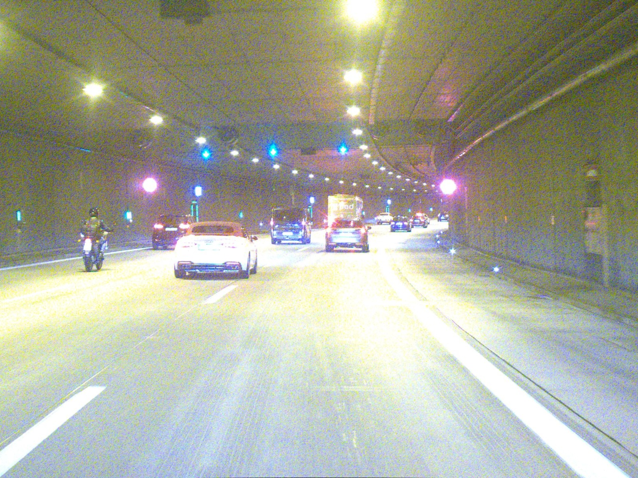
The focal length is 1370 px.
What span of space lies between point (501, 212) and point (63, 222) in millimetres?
16477

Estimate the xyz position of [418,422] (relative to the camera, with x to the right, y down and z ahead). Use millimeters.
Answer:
(744, 1367, 10219)

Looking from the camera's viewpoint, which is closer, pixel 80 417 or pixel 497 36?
pixel 80 417

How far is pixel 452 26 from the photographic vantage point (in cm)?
2634

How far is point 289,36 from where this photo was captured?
2720 centimetres

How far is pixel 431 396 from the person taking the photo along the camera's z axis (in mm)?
11747

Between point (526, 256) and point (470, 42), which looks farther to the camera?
point (526, 256)

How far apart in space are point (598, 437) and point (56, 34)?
1809cm

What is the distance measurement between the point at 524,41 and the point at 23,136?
22.1 metres

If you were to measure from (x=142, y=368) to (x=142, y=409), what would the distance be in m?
3.23

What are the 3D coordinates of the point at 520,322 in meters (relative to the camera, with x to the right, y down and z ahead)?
(2.95, 1.22, 20.03)

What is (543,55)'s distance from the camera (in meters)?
32.0

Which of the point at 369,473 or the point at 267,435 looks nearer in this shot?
the point at 369,473

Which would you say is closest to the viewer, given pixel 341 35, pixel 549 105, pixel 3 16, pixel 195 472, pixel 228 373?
pixel 195 472

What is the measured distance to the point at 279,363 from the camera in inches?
564

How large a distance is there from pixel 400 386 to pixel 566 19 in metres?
14.2

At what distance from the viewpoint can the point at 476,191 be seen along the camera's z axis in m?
60.3

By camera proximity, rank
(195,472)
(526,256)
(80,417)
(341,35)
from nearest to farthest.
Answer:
1. (195,472)
2. (80,417)
3. (341,35)
4. (526,256)

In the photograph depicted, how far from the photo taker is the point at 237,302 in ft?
79.4

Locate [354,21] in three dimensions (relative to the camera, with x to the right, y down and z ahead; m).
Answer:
(0.65, -3.99, 25.25)

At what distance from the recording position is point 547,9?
80.5 ft

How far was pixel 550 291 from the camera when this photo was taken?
27.6 meters

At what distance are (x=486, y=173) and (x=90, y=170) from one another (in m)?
16.2
